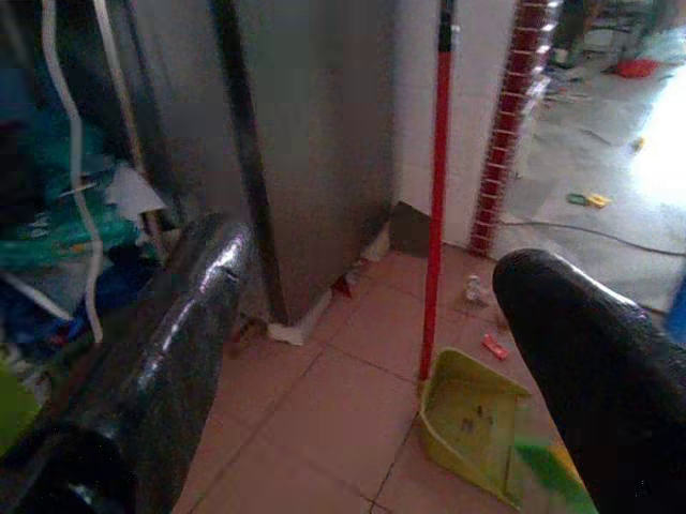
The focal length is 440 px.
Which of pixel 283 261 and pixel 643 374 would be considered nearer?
pixel 643 374

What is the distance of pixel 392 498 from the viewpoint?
2.707ft

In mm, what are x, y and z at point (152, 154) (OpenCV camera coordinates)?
(-412, -213, 920)

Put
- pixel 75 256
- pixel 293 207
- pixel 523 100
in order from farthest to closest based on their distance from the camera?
pixel 523 100 → pixel 293 207 → pixel 75 256

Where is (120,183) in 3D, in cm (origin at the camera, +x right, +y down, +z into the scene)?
(-42.0, -13.2, 80.4)

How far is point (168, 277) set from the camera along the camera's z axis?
7.4 cm

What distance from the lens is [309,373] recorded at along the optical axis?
3.410 feet

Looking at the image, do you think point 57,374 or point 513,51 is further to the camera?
point 513,51

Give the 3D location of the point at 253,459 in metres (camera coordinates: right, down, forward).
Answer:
(-0.190, 0.417, 0.880)

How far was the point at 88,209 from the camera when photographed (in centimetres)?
72.3

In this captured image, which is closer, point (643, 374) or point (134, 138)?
point (643, 374)

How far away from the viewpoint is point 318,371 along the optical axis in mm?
1045

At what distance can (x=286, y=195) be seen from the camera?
881 millimetres

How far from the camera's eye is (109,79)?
789 mm

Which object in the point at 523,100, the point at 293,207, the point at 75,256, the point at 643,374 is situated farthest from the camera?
the point at 523,100

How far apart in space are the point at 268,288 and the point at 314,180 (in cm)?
26.3

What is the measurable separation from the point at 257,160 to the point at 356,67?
0.368m

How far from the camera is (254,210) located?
0.856 meters

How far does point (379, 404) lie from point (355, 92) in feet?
2.346

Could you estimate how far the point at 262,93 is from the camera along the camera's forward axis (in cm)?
74.0

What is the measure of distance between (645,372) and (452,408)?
0.959 metres

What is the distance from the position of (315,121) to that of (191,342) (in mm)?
881

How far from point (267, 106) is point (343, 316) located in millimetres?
618
